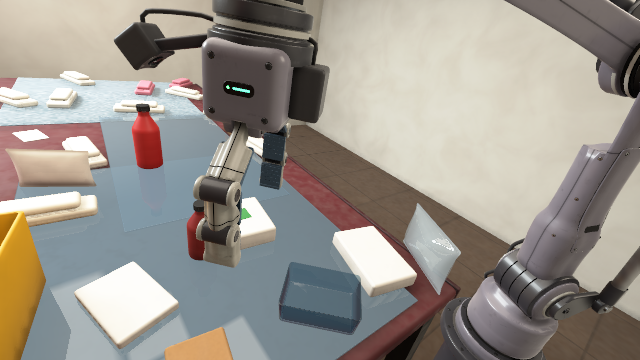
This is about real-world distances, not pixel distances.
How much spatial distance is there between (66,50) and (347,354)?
3.314 meters

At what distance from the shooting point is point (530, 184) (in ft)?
7.188

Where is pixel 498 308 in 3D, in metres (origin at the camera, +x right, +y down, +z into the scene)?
(0.275, 0.198, 0.431)

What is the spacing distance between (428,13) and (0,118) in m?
3.062

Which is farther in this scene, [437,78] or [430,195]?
[430,195]

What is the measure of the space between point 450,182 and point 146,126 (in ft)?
8.340

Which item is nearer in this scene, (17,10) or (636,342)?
(636,342)

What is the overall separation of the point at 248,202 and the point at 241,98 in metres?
0.773

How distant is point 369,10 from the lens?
3.115 meters

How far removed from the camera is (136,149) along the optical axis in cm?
104.7

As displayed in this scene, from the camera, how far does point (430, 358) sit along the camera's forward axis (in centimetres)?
138.5

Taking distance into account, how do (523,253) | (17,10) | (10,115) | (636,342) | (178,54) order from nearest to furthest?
(523,253) → (10,115) → (636,342) → (17,10) → (178,54)

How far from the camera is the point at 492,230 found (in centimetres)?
247.3

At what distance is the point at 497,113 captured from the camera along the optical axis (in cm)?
228.9

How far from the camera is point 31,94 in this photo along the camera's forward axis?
159.0cm

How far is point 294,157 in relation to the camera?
3.247 metres

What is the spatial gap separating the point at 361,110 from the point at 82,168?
297.5 cm

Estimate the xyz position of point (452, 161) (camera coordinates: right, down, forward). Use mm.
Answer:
(1254, -175, 2655)

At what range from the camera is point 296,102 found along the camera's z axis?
0.188 meters

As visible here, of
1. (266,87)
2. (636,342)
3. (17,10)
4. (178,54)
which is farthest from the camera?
(178,54)

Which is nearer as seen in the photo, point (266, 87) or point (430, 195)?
point (266, 87)

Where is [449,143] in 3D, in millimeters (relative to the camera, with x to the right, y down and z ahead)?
(1223, -345, 2648)

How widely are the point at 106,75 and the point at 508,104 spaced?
3.605m
